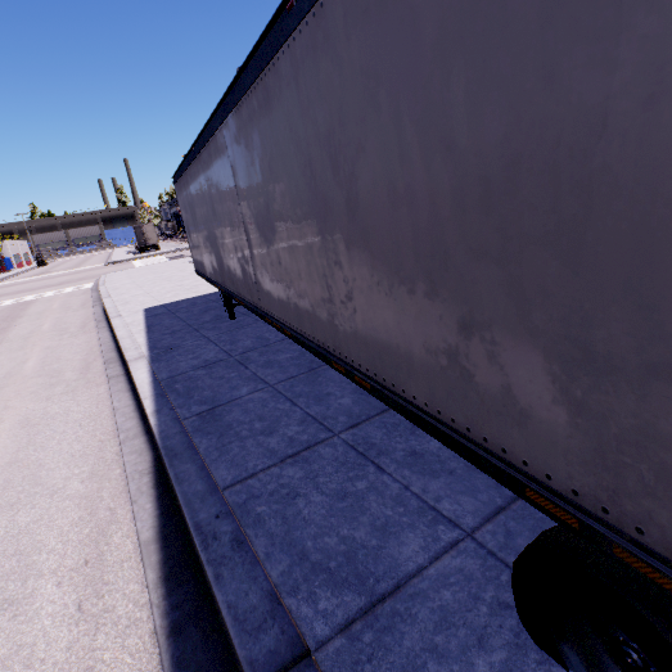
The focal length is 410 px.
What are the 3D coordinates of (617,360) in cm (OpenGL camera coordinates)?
(93, -8, -137)

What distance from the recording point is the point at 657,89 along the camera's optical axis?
1.04m

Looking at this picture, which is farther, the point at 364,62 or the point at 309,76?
the point at 309,76

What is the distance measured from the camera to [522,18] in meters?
1.29

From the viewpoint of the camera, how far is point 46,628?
10.2ft

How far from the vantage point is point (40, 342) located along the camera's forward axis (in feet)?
40.2

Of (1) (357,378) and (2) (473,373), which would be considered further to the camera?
(1) (357,378)

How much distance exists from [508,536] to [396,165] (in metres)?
2.51

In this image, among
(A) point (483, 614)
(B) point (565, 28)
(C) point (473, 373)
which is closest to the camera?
(B) point (565, 28)

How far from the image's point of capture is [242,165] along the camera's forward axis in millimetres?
4738

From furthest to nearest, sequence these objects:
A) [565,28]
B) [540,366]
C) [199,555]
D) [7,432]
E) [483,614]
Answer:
1. [7,432]
2. [199,555]
3. [483,614]
4. [540,366]
5. [565,28]

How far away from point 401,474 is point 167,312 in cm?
1020

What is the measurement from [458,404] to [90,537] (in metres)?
3.70

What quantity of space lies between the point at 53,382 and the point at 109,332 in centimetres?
349

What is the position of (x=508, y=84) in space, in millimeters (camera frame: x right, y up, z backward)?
(616, 902, -1410)

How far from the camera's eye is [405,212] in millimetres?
2170

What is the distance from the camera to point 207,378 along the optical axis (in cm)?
653

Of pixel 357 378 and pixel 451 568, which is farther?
pixel 357 378

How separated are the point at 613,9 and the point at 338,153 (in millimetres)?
1758

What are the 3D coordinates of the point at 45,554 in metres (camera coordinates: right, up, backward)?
(-2.61, -1.94, -3.83)

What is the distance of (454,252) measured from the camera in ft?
6.31

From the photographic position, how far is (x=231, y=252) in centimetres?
668

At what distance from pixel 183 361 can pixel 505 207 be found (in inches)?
273
